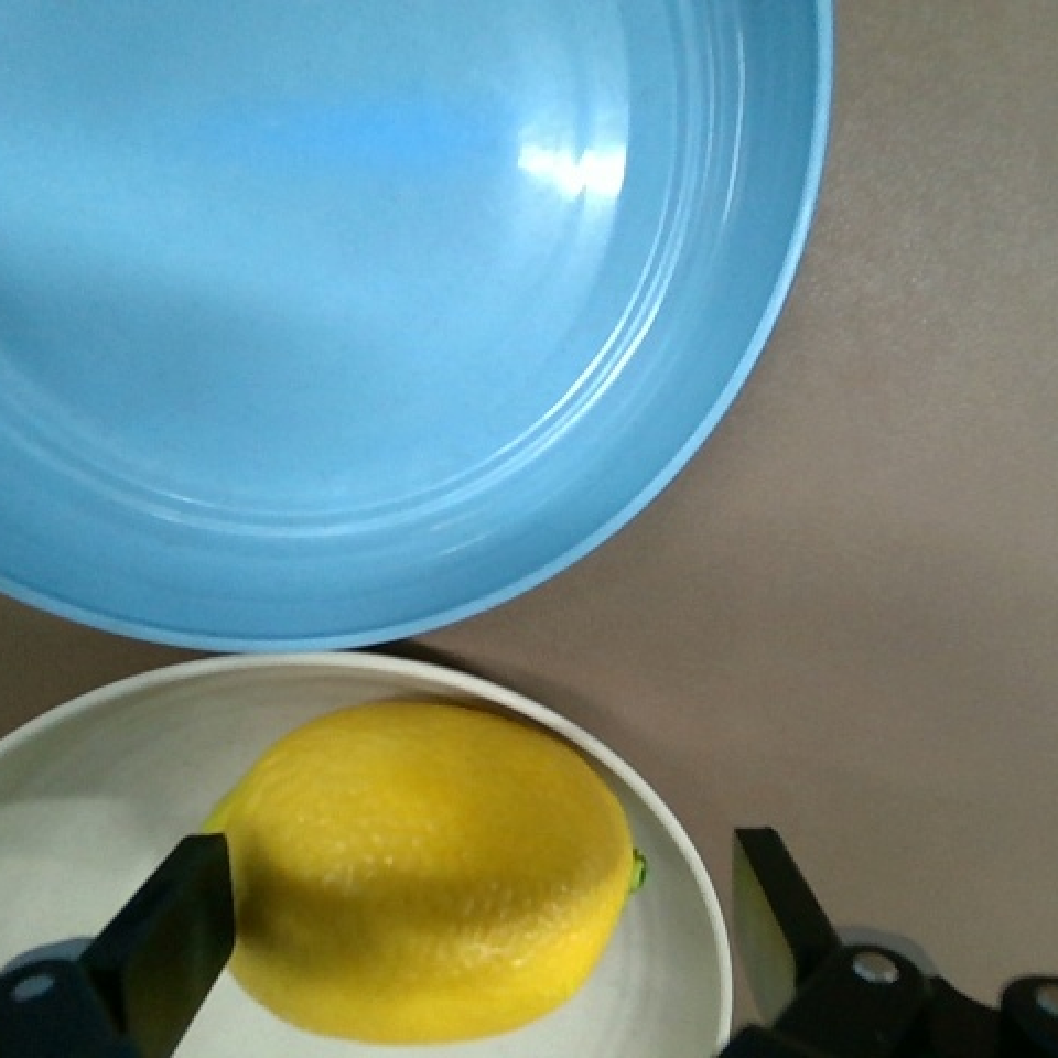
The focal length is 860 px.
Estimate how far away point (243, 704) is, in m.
0.174
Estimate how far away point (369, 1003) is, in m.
0.147
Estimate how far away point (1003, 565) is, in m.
0.200
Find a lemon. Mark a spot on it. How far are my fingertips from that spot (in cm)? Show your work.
Where the fingertips would meet: pixel (485, 843), depth ≈ 16.4 cm
Lemon: pixel (435, 858), depth ≈ 15.0 cm
Forward = object depth − fingertip depth = 15.0 − 16.4 = -1.4 cm
Right of the fingertips ≈ -0.8 cm
Down from the fingertips ≈ -0.2 cm
Distance = √(forward² + right² + down²) = √((-1.4)² + (-0.8)² + (-0.2)²) = 1.6 cm
